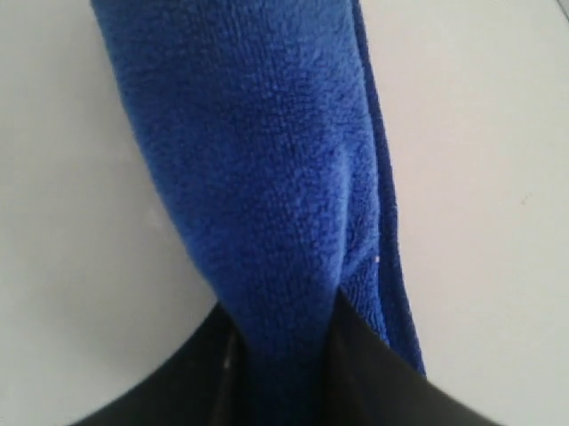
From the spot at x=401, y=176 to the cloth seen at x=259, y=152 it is 8 centimeters.
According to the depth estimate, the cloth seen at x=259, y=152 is 9 centimeters from the camera.
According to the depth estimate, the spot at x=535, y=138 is 18 centimeters from the camera.
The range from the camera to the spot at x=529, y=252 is 18 centimeters.
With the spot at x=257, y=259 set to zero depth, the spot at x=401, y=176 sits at 7 centimeters.
